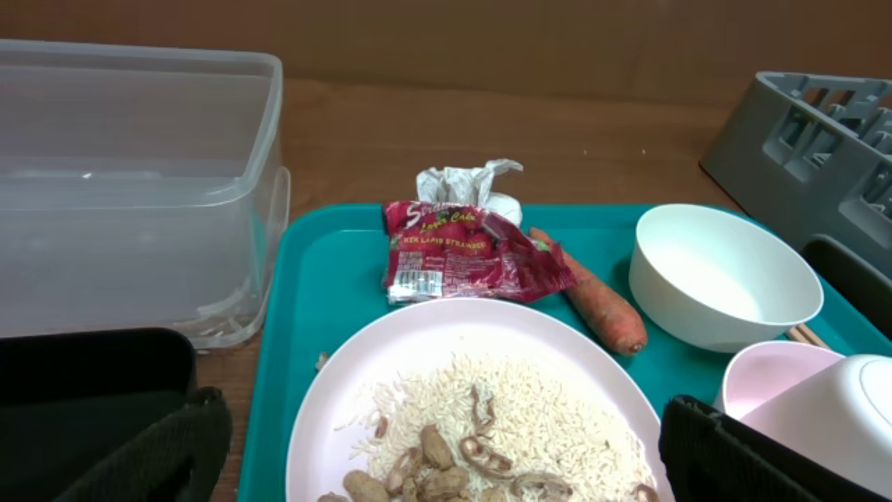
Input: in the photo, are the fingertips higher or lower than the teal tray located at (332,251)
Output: In the photo, the fingertips appear lower than the teal tray located at (332,251).
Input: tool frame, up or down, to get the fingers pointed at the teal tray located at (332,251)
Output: To aim directly at the teal tray located at (332,251), the end effector must shift, in its own frame, down.
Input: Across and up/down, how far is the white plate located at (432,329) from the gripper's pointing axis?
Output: Move the gripper 0.009 metres left and 0.089 metres down.
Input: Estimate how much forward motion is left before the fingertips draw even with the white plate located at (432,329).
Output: Roughly 0.153 metres ahead of the tips.
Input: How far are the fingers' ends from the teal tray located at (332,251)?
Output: The gap is 0.255 metres.
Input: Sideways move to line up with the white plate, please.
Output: 0.009 metres left, roughly.
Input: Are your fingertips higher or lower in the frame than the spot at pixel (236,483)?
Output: The fingertips are higher in the frame.
